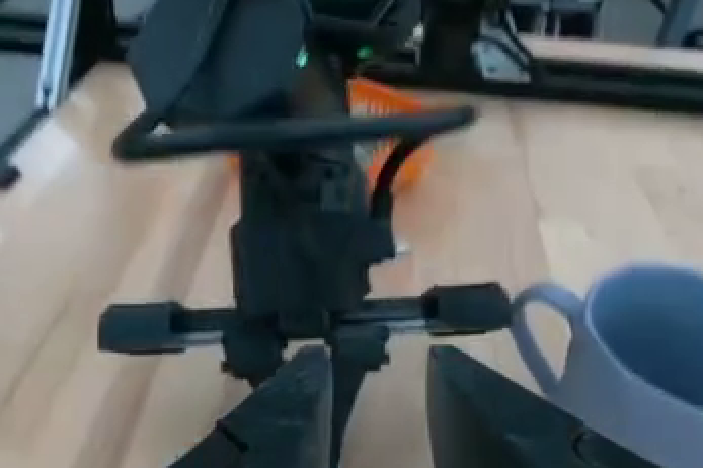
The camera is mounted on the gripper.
[request] What's the spacing between the jaw tips and the mug located at 683,367?
[reply] approximately 24.7 cm
